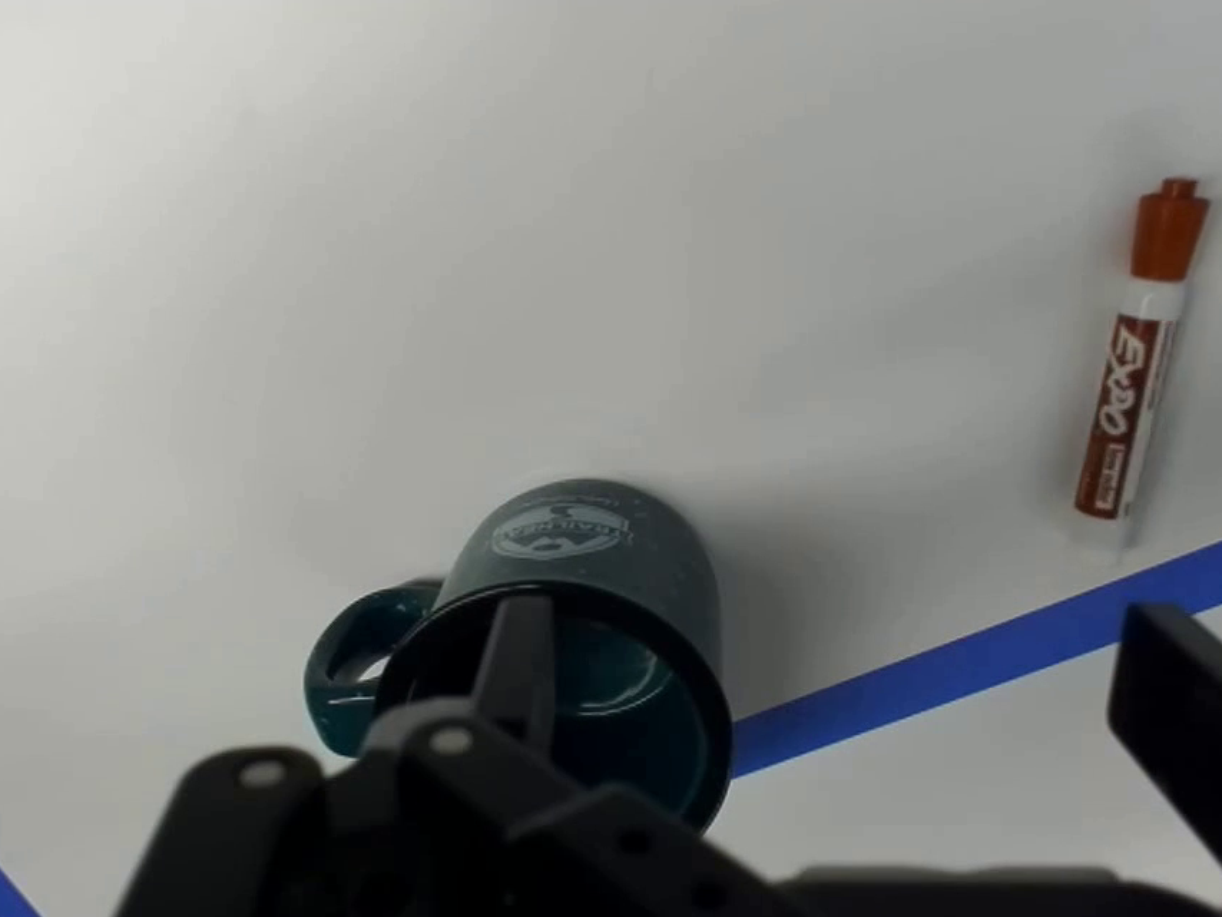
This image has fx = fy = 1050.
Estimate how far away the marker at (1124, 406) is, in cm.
33.7
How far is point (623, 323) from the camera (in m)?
0.344
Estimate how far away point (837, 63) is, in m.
0.309
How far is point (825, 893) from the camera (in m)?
0.097
